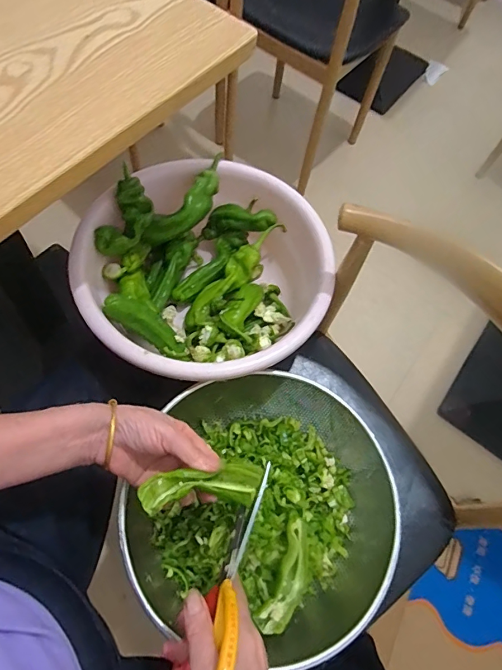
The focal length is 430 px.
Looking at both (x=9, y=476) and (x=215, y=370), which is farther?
(x=215, y=370)

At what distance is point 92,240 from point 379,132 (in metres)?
1.339

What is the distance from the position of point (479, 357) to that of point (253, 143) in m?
1.254

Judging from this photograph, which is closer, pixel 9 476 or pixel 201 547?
pixel 9 476

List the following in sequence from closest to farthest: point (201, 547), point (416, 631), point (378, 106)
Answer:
point (201, 547) < point (416, 631) < point (378, 106)

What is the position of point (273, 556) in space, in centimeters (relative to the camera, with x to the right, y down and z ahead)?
(2.5, 24.6, 47.9)

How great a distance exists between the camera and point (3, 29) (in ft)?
1.729

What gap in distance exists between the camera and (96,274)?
0.577 metres

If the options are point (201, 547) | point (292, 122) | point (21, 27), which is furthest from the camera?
point (292, 122)

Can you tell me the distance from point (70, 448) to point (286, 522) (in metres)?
0.258

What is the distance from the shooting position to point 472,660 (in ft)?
2.774

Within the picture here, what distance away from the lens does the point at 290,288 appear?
2.298ft

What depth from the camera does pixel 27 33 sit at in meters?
0.537

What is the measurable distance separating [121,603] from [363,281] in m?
0.930

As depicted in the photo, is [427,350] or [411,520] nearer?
[411,520]

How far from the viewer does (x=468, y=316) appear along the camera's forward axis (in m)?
1.155

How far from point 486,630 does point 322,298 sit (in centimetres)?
82.6

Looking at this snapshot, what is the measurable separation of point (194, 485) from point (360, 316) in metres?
0.868

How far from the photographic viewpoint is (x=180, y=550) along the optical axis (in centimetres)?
50.1

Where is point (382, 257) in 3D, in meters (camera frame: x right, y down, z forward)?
(0.358, -0.211, 1.175)

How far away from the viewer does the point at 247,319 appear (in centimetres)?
62.2

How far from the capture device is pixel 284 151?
183.7cm

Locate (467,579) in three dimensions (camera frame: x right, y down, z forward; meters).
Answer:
(0.450, 0.508, 0.897)
